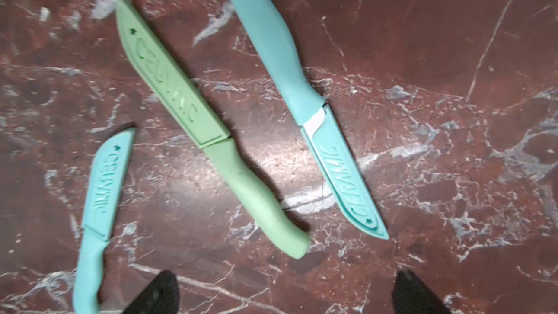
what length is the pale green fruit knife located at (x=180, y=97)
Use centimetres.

16.7 centimeters

